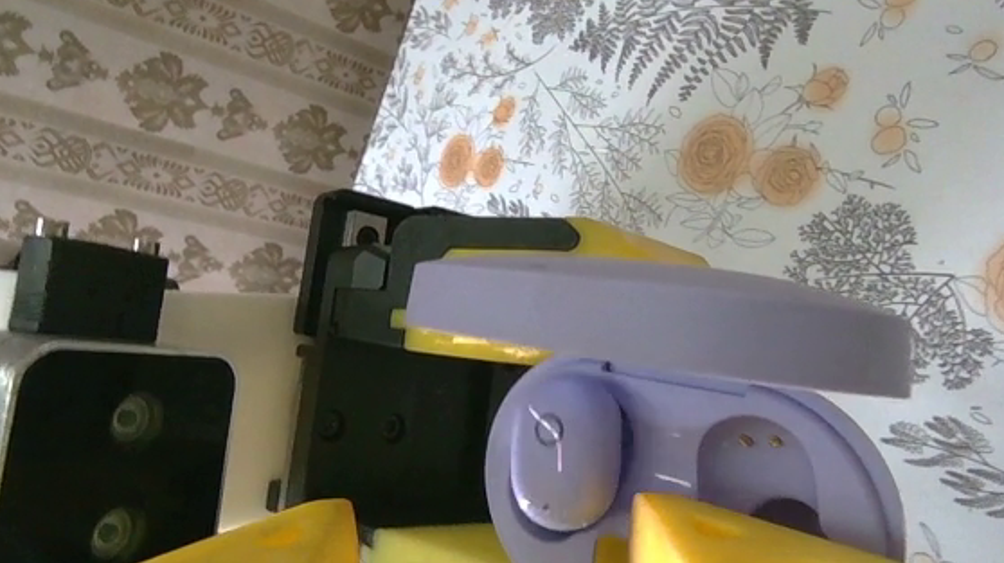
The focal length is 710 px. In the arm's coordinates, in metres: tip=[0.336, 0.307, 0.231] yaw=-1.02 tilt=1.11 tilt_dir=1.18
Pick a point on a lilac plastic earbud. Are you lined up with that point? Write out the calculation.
Lilac plastic earbud: pixel (558, 454)
Where the gripper would land if lowered straight down: (562, 530)
Gap right in the picture ≈ 0.003 m
Gap up in the picture ≈ 0.010 m
Picture right, in the arm's axes = (cos(yaw), sin(yaw)) = (cos(-1.02), sin(-1.02)) = (0.523, -0.852)
Picture up, in the arm's axes = (-sin(yaw), cos(yaw)) = (0.852, 0.523)
Move = gap right · picture right + gap up · picture up = 0.003 · (0.523, -0.852) + 0.010 · (0.852, 0.523) = (0.010, 0.003) m
New position = tip + move = (0.336, 0.307) + (0.010, 0.003) = (0.346, 0.310) m
Distance to move = √(0.010² + 0.003²) = 0.010 m
Lined up (within 0.02 m)? 0.010 < 0.02, so yes
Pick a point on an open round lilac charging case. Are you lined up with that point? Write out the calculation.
Open round lilac charging case: pixel (770, 463)
Where the gripper would land if lowered straight down: (562, 530)
Gap right in the picture ≈ 0.027 m
Gap up in the picture ≈ 0.008 m
Picture right, in the arm's axes = (cos(yaw), sin(yaw)) = (cos(-1.02), sin(-1.02)) = (0.523, -0.852)
Picture up, in the arm's axes = (-sin(yaw), cos(yaw)) = (0.852, 0.523)
Move = gap right · picture right + gap up · picture up = 0.027 · (0.523, -0.852) + 0.008 · (0.852, 0.523) = (0.021, -0.019) m
New position = tip + move = (0.336, 0.307) + (0.021, -0.019) = (0.357, 0.288) m
Distance to move = √(0.021² + (-0.019)²) = 0.028 m
Lined up (within 0.02 m)? 0.028 ≥ 0.02, so no
